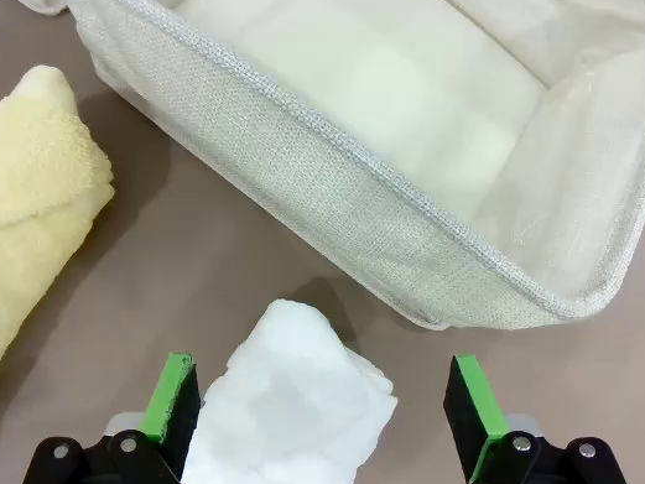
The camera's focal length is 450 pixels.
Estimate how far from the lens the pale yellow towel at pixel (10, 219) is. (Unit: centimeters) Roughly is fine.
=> 16
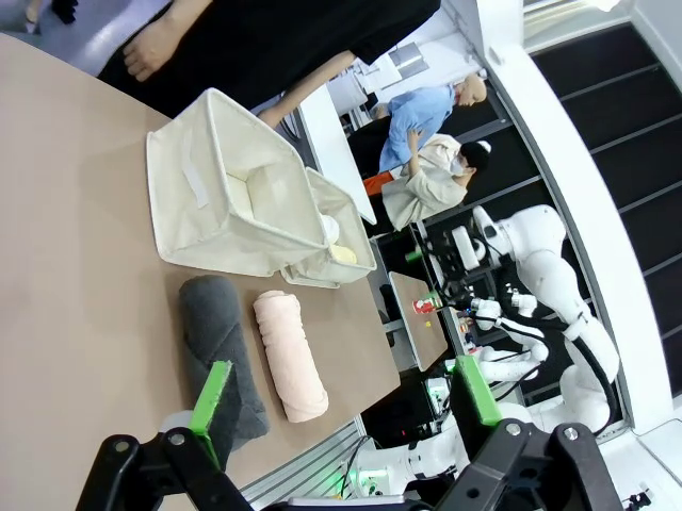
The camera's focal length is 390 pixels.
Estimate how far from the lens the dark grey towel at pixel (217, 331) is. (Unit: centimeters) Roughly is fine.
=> 44
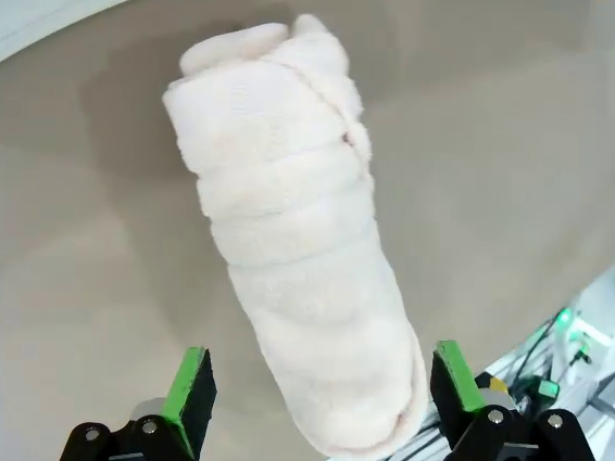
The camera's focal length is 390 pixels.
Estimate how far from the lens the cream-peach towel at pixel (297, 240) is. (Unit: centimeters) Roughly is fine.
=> 15
